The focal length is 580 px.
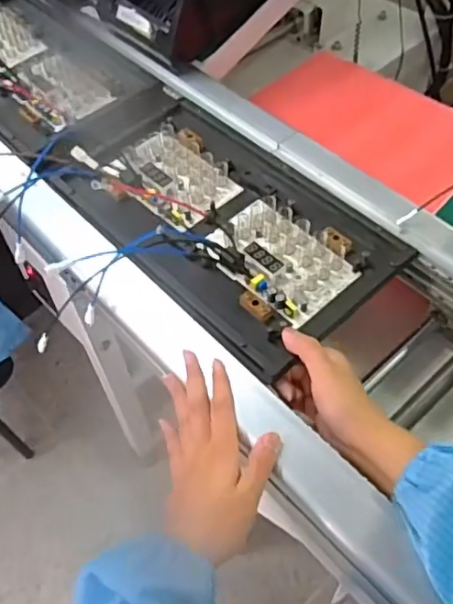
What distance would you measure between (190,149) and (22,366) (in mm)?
914

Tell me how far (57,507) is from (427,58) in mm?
1099

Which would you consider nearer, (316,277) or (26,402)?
(316,277)

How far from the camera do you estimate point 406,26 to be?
93.4 centimetres

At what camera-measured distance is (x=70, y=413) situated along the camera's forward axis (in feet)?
4.341

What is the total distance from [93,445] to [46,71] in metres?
0.827

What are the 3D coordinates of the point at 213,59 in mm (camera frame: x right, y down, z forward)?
(-19, -319, 770)

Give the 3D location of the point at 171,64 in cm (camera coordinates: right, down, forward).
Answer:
(-6.9, -29.1, 71.5)

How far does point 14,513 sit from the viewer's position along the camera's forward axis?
1.173 metres

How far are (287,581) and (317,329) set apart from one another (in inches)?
26.73

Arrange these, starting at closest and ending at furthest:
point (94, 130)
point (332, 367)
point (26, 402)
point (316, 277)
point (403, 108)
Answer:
point (332, 367)
point (316, 277)
point (94, 130)
point (403, 108)
point (26, 402)

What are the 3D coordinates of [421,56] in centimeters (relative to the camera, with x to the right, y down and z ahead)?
(31.5, -39.8, 96.6)

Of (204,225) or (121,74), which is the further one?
(121,74)

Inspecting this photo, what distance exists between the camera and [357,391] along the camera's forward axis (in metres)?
0.477

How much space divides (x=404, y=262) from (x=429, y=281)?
0.135ft

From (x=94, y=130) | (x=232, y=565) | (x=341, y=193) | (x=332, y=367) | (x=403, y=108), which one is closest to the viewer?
(x=332, y=367)

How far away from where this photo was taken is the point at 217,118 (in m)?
0.681

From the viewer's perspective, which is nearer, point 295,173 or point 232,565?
point 295,173

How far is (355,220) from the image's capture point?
583 mm

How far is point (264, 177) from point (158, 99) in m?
0.190

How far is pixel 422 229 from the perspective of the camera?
0.574 m

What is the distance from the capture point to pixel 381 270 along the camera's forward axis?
54.8cm

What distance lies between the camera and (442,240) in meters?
0.563
